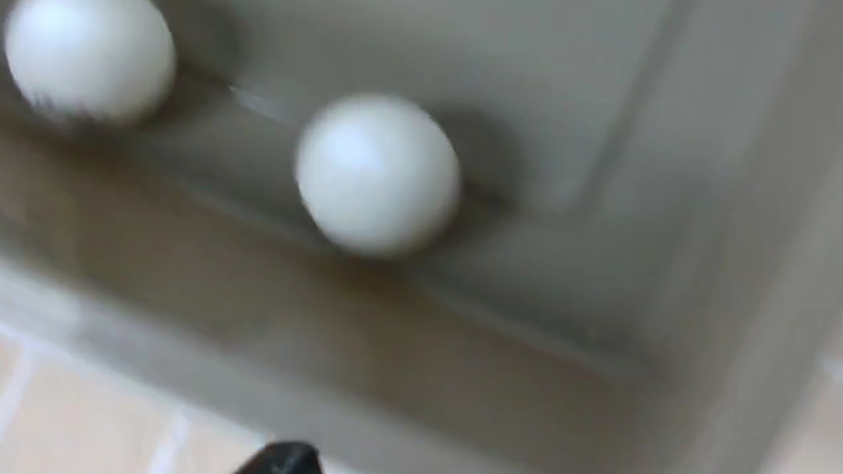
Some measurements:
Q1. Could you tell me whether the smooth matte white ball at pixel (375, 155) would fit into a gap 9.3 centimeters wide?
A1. yep

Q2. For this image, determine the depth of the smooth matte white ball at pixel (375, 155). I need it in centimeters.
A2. Around 29.1 centimeters.

